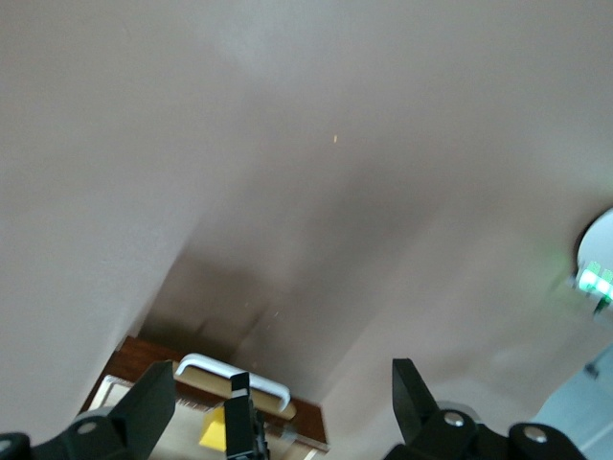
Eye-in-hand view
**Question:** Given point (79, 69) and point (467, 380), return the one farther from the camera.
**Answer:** point (467, 380)

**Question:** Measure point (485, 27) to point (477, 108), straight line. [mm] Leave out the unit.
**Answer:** 103

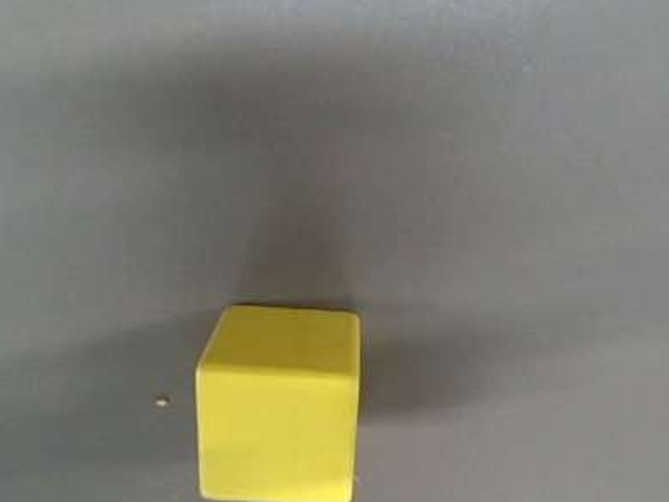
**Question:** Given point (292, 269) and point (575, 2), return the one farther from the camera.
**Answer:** point (292, 269)

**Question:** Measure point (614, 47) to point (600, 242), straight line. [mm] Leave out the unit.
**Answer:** 66

